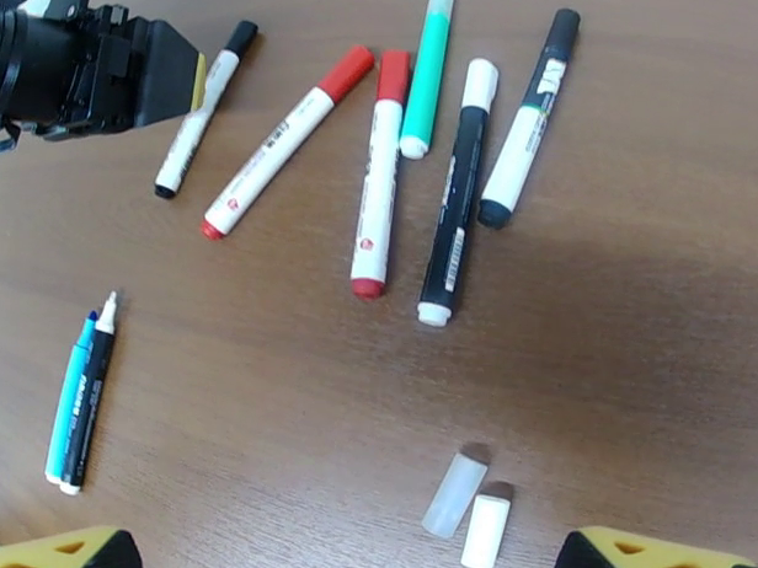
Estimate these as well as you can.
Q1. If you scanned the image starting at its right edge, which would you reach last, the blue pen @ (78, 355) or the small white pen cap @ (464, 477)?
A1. the blue pen

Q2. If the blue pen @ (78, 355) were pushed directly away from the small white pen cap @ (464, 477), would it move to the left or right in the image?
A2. left

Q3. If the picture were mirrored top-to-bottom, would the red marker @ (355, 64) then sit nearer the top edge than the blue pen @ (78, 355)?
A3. no

